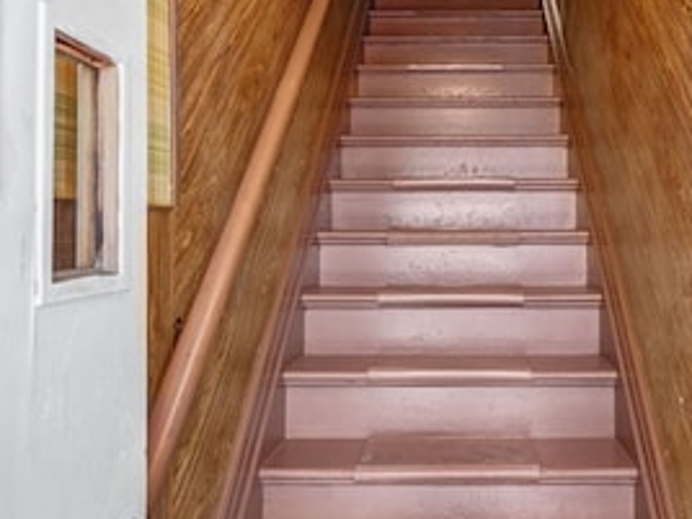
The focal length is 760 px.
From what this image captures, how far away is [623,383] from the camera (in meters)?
1.89

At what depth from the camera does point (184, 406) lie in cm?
124

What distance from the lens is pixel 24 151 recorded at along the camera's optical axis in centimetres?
66

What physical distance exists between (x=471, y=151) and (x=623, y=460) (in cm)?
145

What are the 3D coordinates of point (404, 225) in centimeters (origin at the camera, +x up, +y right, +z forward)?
(12, 22, 268)

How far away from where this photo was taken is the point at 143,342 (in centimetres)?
94

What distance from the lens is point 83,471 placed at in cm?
78

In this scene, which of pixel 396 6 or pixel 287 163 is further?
pixel 396 6

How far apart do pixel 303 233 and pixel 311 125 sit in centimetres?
41

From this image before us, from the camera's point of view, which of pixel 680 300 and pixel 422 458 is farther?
pixel 422 458

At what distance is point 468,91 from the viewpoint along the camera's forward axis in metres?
3.23

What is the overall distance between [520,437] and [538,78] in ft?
6.08

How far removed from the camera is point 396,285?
2.45m

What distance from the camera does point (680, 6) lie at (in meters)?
1.40

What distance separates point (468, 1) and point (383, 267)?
2117mm

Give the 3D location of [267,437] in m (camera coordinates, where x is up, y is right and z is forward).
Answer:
(-0.43, -0.18, 1.94)

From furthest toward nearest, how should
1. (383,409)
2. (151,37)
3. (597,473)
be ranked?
(383,409)
(597,473)
(151,37)

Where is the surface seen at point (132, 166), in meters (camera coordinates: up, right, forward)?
(0.11, -0.24, 0.92)

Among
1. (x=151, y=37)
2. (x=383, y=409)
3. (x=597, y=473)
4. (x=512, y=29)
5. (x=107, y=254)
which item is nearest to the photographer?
(x=107, y=254)

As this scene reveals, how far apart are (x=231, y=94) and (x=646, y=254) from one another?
1.03m

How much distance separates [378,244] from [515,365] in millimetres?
670

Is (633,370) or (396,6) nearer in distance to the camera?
(633,370)

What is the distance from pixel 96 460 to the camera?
2.65 feet
